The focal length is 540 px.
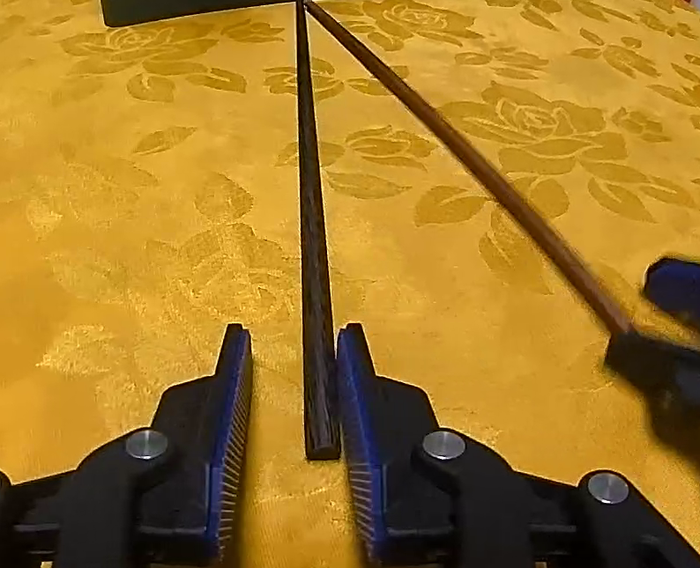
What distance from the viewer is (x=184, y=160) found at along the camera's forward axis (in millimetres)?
178

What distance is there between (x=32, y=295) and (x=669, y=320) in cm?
19.2

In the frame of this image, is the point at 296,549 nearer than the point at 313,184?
Yes

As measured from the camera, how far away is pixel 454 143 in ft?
0.642

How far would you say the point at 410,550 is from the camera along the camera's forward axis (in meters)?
0.070

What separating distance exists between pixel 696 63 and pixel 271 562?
1.205ft

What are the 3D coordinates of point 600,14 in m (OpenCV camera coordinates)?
(0.181, -0.178, 0.316)

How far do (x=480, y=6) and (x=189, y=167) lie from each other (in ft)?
0.722

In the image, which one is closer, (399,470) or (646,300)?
(399,470)

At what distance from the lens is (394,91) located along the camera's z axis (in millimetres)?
217

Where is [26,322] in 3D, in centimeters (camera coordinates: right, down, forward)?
(-8.7, 1.3, 13.0)

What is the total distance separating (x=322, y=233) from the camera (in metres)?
0.160

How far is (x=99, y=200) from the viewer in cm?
16.2

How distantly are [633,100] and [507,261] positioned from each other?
14.9cm

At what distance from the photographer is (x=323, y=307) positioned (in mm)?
142

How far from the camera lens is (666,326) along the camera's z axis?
0.150 metres

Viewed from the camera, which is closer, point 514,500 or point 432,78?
point 514,500
